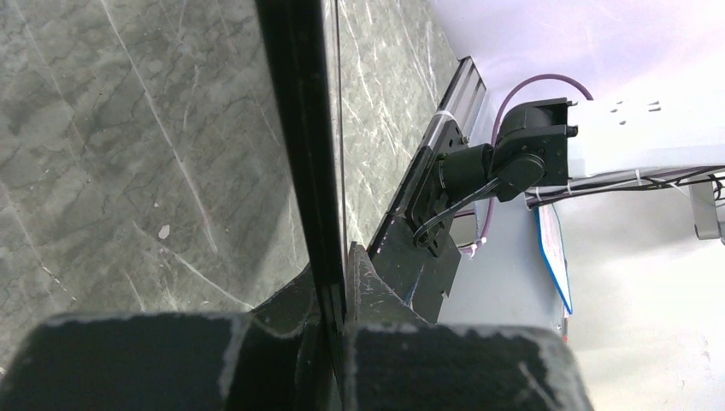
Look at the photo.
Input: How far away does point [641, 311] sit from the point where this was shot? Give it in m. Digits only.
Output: 1.074
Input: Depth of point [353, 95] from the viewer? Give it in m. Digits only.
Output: 0.358
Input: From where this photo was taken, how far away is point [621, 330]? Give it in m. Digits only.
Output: 1.153
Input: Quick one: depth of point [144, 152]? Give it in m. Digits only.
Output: 0.202
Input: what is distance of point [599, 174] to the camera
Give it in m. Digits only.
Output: 0.346
